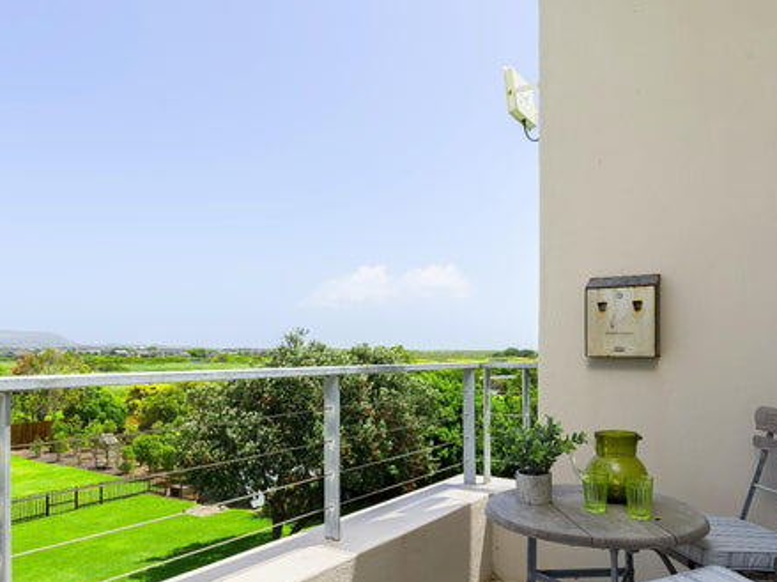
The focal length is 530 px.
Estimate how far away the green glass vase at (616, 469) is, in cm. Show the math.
Endpoints: (617, 429), (617, 503)
Physical size: about 25.1 cm
Apparent size = 503 - 429 = 74 px
Depth = focal length * physical size / apparent size = 530 * 25.1 / 74 = 179.8 cm
